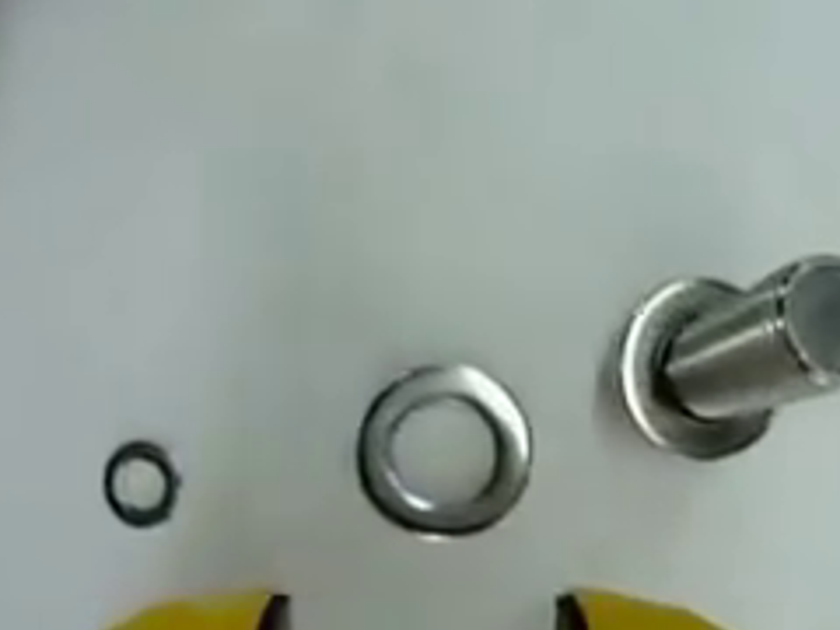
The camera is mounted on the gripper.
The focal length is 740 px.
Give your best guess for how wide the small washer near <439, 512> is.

about 3.5 cm

